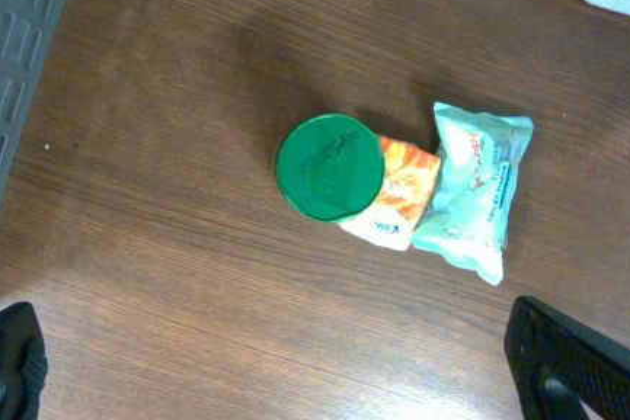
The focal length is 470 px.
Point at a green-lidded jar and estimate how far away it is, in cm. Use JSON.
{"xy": [329, 157], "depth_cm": 28.6}
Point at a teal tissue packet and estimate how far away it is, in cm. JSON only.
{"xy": [485, 138], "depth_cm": 34.1}
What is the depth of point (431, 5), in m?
0.37
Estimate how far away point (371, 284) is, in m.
0.37
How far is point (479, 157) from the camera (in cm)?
34.1
